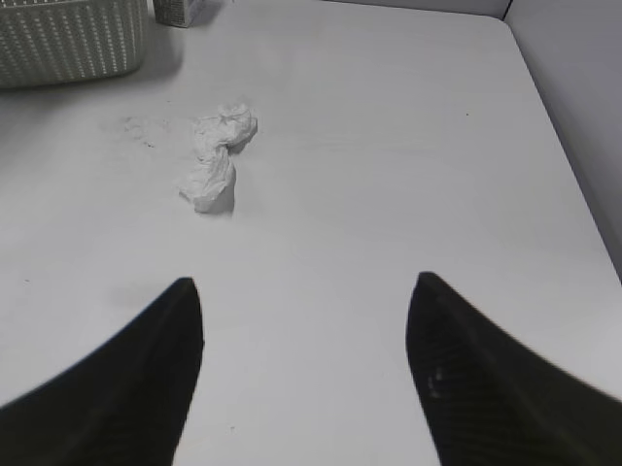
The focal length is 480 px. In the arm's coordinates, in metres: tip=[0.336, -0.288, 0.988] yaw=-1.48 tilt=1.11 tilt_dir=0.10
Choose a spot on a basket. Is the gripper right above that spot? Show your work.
Basket: pixel (54, 41)
Spot straight below the gripper: below the image
Error right in the image ≈ -0.230 m
Error up in the image ≈ 0.352 m
Image right, in the arm's axes = (cos(yaw), sin(yaw)) = (cos(-1.48), sin(-1.48)) = (0.091, -0.996)
Image up, in the arm's axes = (-sin(yaw), cos(yaw)) = (0.996, 0.091)
Move = error right × image right + error up × image up = -0.230 × (0.091, -0.996) + 0.352 × (0.996, 0.091) = (0.330, 0.261) m
New position = tip + move = (0.336, -0.288) + (0.330, 0.261) = (0.666, -0.027) m
Distance to move = √(0.330² + 0.261²) = 0.421 m
Lined up (within 0.02 m)? 0.421 ≥ 0.02, so no
